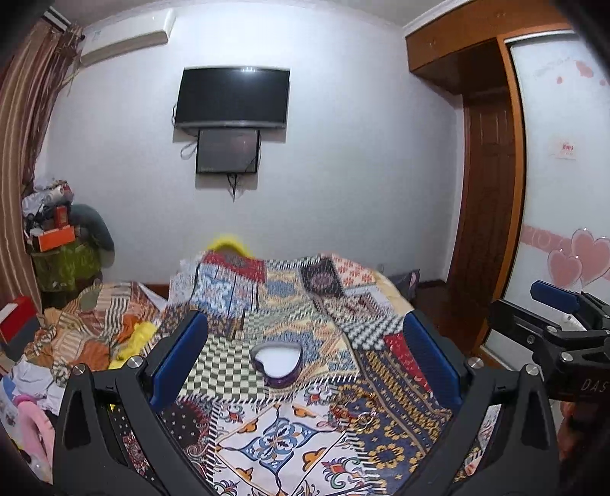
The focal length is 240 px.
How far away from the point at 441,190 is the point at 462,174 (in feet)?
1.010

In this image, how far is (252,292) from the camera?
2.437ft

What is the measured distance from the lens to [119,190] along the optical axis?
1.208 m

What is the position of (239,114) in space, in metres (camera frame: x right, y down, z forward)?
(-0.414, -0.816, 1.254)

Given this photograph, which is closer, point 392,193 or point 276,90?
point 276,90

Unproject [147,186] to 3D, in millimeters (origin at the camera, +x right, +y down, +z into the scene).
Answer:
(-1056, -397, 1271)

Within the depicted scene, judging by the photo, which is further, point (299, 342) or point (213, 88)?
point (213, 88)

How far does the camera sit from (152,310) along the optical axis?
83.5 centimetres

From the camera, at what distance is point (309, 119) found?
1438mm

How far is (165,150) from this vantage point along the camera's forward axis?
124.7cm

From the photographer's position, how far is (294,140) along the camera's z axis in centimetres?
145.6

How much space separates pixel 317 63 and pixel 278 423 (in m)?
1.906

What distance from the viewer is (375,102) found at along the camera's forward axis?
4.956 feet

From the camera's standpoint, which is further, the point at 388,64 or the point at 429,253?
the point at 429,253

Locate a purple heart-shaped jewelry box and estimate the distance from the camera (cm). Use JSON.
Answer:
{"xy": [278, 362], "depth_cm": 39.2}

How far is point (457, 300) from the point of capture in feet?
6.174

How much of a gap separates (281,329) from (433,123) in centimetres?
213.1

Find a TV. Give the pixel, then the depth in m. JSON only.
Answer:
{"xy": [232, 97], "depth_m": 1.207}

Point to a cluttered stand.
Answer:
(65,259)

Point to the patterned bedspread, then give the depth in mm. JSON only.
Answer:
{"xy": [289, 438], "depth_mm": 221}

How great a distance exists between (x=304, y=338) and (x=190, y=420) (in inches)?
11.71
